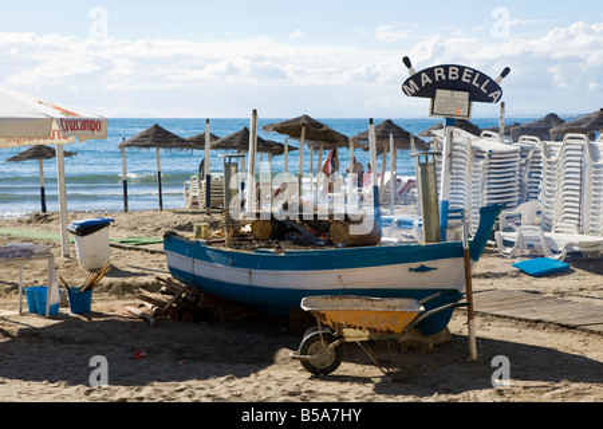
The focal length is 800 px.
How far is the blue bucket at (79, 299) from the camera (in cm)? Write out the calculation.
Opposite edges: (78, 287), (78, 314)
Real size ≈ 33.3 cm
Apparent size = 314 − 287 = 27 px
Depth = focal length × real size / apparent size = 800 × 33.3 / 27 = 986.7 cm
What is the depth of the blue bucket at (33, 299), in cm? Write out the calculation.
Opposite edges: (36, 285), (36, 313)
Real size ≈ 34.6 cm
Apparent size = 313 − 285 = 28 px
Depth = focal length × real size / apparent size = 800 × 34.6 / 28 = 988.6 cm
